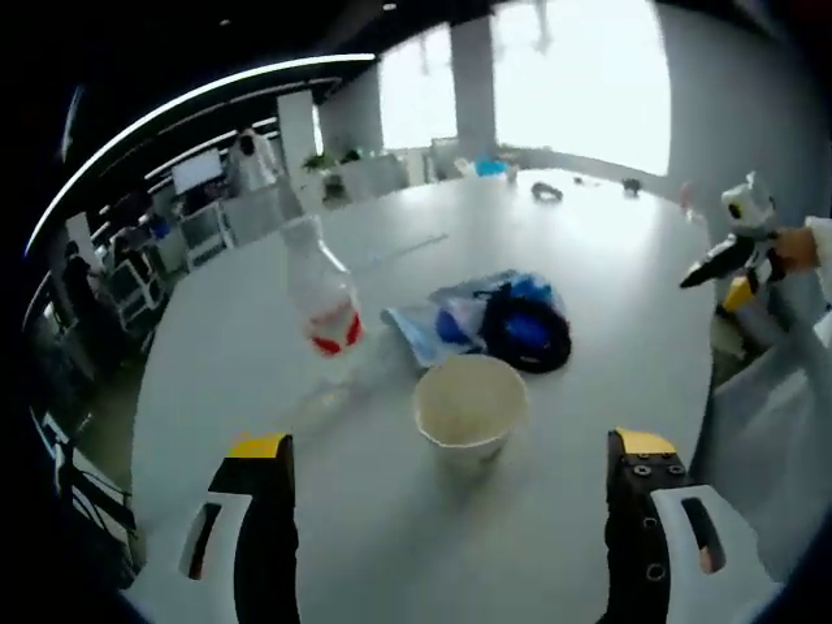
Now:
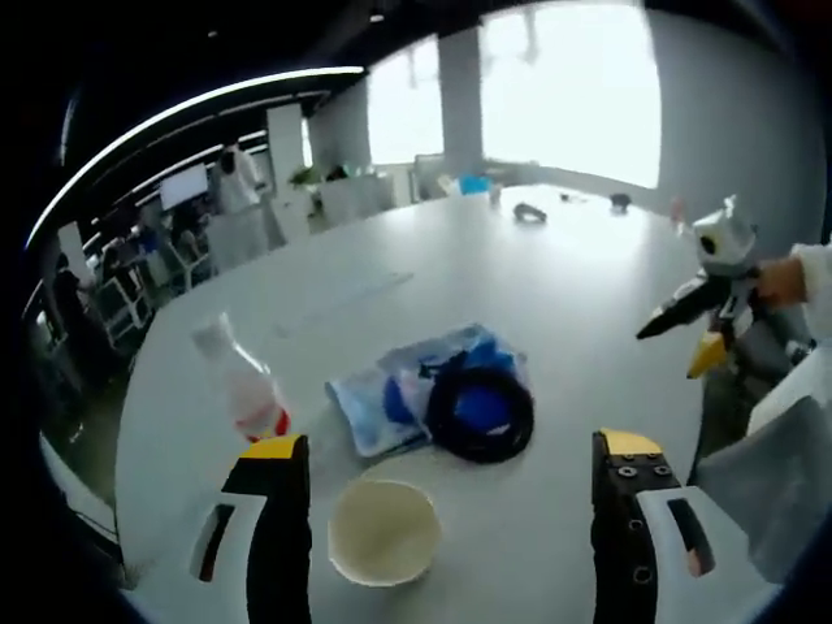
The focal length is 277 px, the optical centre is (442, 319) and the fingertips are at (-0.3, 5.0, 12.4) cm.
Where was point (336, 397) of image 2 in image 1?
[394, 321]
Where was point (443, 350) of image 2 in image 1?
[486, 286]
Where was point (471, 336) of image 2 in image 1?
[508, 277]
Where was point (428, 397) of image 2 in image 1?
[482, 315]
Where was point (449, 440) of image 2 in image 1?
[502, 353]
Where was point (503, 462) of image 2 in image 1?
[550, 372]
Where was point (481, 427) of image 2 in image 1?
[529, 343]
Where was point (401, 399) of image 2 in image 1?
[454, 323]
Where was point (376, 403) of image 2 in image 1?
[430, 330]
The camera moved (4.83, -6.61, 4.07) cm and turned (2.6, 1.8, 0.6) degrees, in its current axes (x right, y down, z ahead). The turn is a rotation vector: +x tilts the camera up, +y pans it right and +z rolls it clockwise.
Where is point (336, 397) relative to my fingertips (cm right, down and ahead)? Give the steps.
Same point in image 1: (394, 321)
Lens distortion: too large to triangulate
Depth by eye: about 27.7 cm
Right of the camera: about -11.6 cm
Down from the camera: about 8.4 cm
From the fingertips = (right, down, depth) - fingertips = (-11.6, 8.4, 27.7) - (-0.3, 5.0, 12.4) = (-11.3, 3.4, 15.3) cm
If I closed now, would that point be between the fingertips? no
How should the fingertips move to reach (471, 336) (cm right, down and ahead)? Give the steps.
Same point in image 1: (508, 277)
Lens distortion: small
Without the rotation = (508, 277) rotated by (-2.6, -1.8, -0.6) degrees = (498, 289)
Disparity in y = 289 - 336 = -47 px
Pixels from centre = 289 - 319 = -30 px
Depth = (focal length * move down - pixels from centre * move ahead) / disparity = (277 * (-6.61) - (-30) * 4.07) / (-47) = (-1830.97 - (-122.1)) / (-47) = -1708.87 / (-47) = 36.4 cm
Right of the camera = (x - centre x) * depth / focal length = (471 - 442) * 36.4 / 277 = 3.8 cm
Down from the camera = (y - centre y) * depth / focal length = (336 - 319) * 36.4 / 277 = 2.2 cm
From the fingertips = (right, down, depth) - fingertips = (3.8, 2.2, 36.4) - (-0.3, 5.0, 12.4) = (4.1, -2.8, 24.0) cm
If I closed now, would that point be between the fingertips? no
